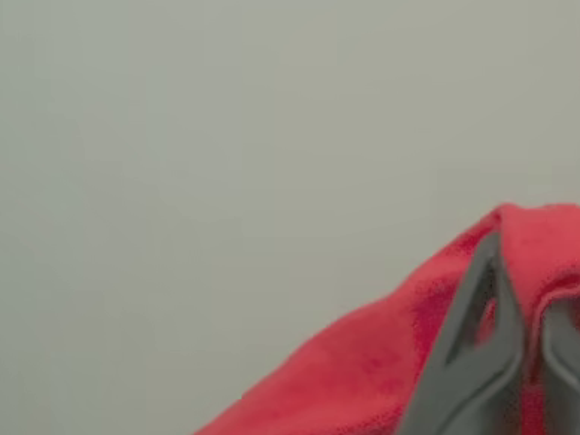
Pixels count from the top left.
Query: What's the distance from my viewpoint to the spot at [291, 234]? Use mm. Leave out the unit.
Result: 606
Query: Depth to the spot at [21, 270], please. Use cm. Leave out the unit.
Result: 74.4
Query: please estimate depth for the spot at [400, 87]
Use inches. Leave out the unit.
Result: 20.4
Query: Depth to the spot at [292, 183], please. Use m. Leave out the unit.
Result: 0.585
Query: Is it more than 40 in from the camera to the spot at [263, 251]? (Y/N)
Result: N
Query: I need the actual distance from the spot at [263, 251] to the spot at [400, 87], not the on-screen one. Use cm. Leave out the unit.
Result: 18.3
